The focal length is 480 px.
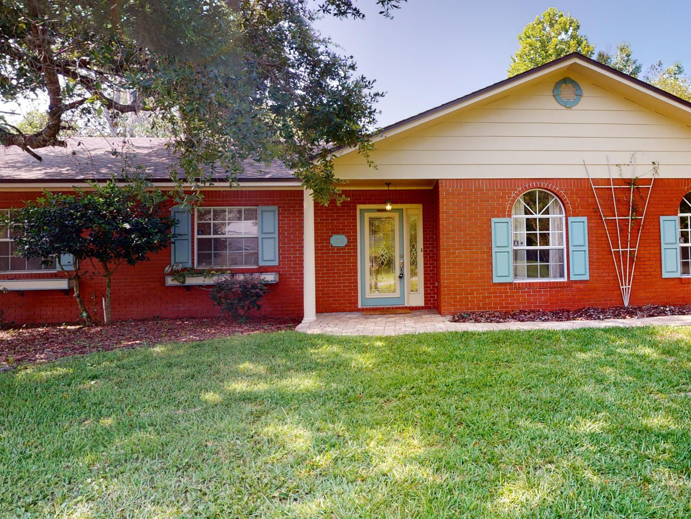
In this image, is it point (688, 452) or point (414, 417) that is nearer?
point (688, 452)

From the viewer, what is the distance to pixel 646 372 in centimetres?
452

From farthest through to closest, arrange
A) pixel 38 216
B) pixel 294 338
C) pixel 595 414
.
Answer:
pixel 38 216, pixel 294 338, pixel 595 414

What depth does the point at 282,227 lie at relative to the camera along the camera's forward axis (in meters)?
10.6

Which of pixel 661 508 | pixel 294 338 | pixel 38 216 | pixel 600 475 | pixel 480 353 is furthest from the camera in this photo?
pixel 38 216

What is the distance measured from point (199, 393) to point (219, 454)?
1649 mm

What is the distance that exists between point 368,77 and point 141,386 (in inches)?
209

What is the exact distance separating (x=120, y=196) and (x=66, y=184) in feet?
5.73

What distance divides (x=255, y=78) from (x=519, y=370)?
5.25 metres

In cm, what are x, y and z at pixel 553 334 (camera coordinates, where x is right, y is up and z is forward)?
(309, -111, 657)

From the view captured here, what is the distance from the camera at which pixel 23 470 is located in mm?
3753

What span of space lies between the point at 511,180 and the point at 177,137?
5.55m

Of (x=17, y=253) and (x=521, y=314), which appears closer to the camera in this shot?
(x=521, y=314)

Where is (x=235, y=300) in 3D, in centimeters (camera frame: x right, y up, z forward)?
(-190, -76, 995)

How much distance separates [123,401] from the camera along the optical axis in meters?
5.19

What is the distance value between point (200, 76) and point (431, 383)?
4.76 meters

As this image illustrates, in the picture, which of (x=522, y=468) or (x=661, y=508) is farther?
(x=522, y=468)

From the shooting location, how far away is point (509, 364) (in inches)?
207

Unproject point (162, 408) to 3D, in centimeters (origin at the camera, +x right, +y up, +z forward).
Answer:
(-152, -132, 486)

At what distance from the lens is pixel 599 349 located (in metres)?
5.57

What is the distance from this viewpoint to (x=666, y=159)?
8129mm

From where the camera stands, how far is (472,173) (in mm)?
8603

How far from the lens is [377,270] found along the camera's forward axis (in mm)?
10581
